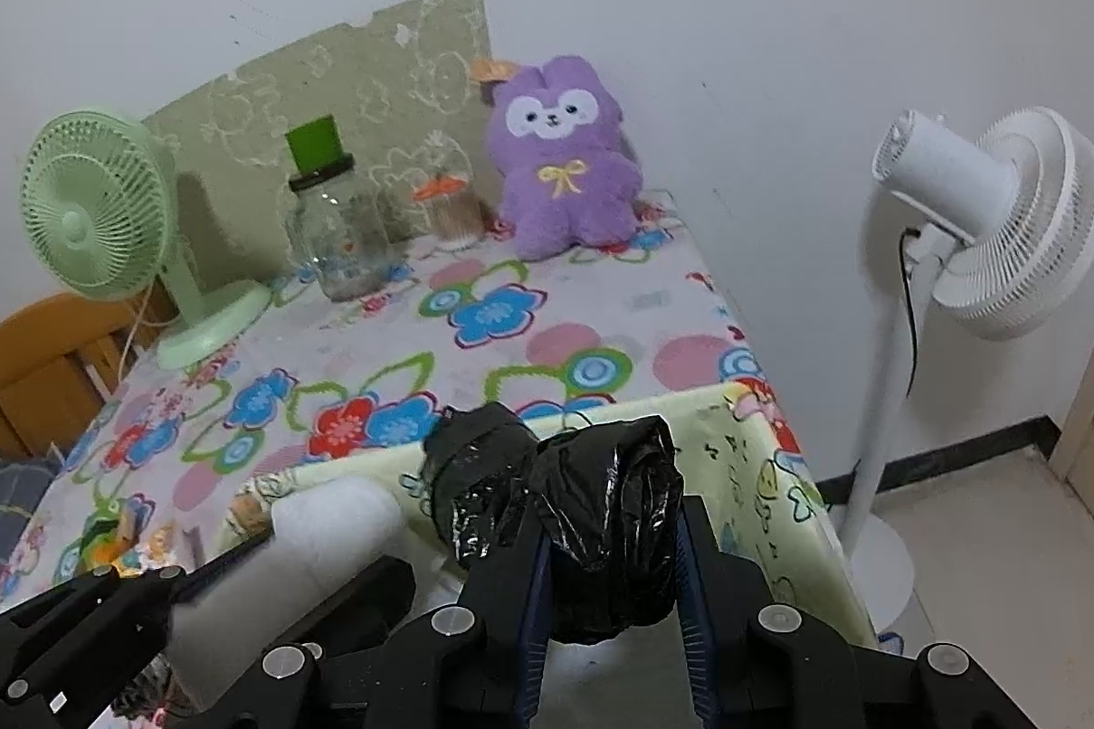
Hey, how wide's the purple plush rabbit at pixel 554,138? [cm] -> About 12.1 cm.
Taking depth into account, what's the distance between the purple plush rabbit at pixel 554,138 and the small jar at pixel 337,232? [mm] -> About 227 mm.
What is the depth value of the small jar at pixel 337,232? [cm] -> About 48.2 cm.
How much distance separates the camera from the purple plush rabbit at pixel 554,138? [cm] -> About 48.3 cm.
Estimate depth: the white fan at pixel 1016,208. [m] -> About 0.450 m.
